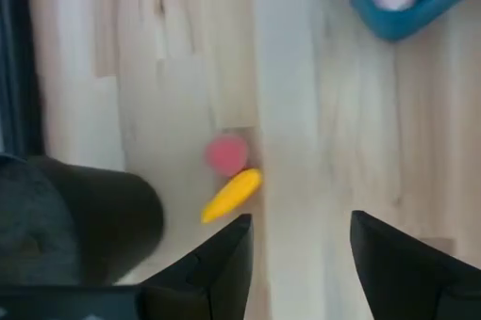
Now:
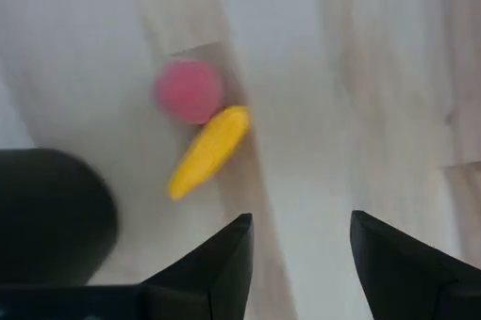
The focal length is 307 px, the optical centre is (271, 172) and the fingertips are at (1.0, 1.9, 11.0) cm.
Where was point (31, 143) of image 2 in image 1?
[123, 168]
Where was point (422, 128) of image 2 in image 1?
[378, 205]
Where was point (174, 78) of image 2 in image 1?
[219, 145]
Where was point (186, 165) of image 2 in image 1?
[215, 201]
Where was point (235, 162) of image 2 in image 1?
[248, 205]
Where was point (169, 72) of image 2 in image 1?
[217, 141]
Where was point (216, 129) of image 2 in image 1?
[238, 181]
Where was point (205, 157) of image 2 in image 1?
[228, 198]
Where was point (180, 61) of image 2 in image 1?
[226, 135]
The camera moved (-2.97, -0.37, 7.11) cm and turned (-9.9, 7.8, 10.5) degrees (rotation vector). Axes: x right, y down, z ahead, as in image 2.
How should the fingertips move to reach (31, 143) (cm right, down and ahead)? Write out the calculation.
Match in image 1: (123, 168)
Lens distortion: small
Without the rotation = (123, 168) rotated by (9.9, -7.8, -10.5) degrees = (63, 146)
Disparity in x = 63 − 31 = 32 px
Pixels from centre = 63 − 271 = -208 px
Depth = (focal length × move right − pixels from centre × move ahead) ÷ disparity = (307 × (-2.97) − (-208) × 7.11) ÷ 32 = (-911.79 − (-1478.88)) ÷ 32 = 567.09 ÷ 32 = 17.7 cm
Right of the camera ≈ -14.1 cm
Down from the camera ≈ -1.7 cm
From the fingertips = (right, down, depth) − fingertips = (-14.1, -1.7, 17.7) − (1.0, 1.9, 11.0) = (-15.1, -3.6, 6.7) cm
Between the fingers? no
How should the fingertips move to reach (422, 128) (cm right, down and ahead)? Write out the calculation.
Match in image 1: (378, 205)
Lens distortion: small
Without the rotation = (378, 205) rotated by (9.9, -7.8, -10.5) degrees = (332, 136)
Disparity in x = 332 − 422 = -90 px
Pixels from centre = 332 − 271 = 61 px
Depth = (focal length × move right − pixels from centre × move ahead) ÷ disparity = (307 × (-2.97) − 61 × 7.11) ÷ (-90) = (-911.79 − 433.71) ÷ (-90) = -1345.5 ÷ (-90) = 14.9 cm
Right of the camera = (x − centre x) × depth ÷ focal length = (422 − 271) × 14.9 ÷ 307 = 7.3 cm
Down from the camera = (y − centre y) × depth ÷ focal length = (128 − 172) × 14.9 ÷ 307 = -2.1 cm
From the fingertips = (right, down, depth) − fingertips = (7.3, -2.1, 14.9) − (1.0, 1.9, 11.0) = (6.3, -4.0, 3.9) cm
Between the fingers? no
